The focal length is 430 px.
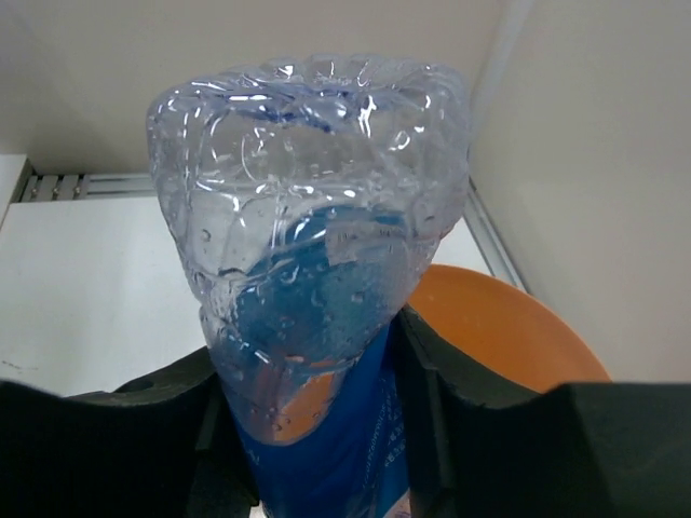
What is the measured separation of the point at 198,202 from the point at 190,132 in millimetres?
15

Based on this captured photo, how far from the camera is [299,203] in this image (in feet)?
0.254

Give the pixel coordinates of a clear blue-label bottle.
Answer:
[313, 248]

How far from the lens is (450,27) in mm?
638

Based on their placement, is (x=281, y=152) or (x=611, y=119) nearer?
(x=281, y=152)

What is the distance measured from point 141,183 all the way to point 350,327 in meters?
0.714

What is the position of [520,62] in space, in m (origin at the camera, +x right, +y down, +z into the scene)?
(0.250, -0.292, 0.633)

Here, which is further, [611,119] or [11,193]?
[11,193]

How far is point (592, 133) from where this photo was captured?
509 millimetres

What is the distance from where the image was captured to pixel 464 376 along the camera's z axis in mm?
82

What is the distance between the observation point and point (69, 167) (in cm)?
68.9

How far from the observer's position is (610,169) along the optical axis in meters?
0.486

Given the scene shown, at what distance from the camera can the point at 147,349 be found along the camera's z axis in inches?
19.87

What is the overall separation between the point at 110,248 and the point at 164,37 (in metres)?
0.298

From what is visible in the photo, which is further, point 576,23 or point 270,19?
point 270,19

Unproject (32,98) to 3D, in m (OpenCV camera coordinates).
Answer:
(-0.457, -0.223, 0.594)

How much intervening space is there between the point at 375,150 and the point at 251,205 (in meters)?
0.027

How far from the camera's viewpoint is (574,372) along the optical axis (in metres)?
0.306
